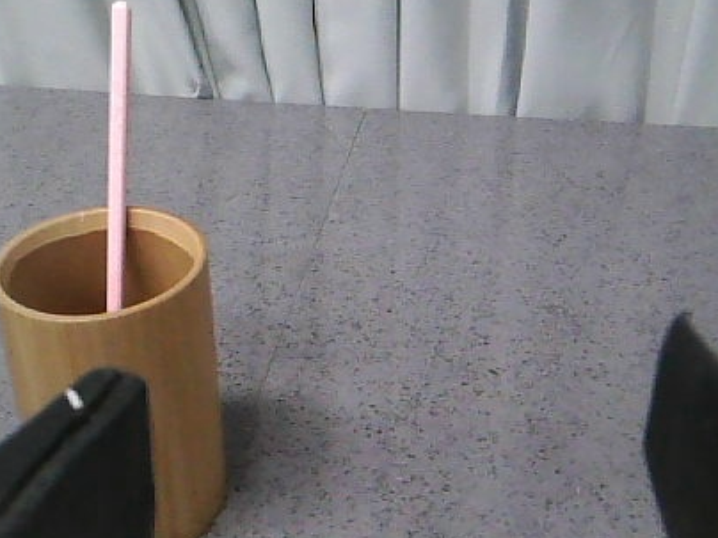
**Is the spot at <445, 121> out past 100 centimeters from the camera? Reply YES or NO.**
NO

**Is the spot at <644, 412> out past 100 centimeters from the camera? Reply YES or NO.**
NO

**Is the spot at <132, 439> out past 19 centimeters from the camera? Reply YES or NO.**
NO

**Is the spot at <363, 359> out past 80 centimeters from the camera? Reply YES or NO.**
NO

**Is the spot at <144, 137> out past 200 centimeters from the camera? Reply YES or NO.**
NO

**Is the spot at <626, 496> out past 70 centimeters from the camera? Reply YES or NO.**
NO

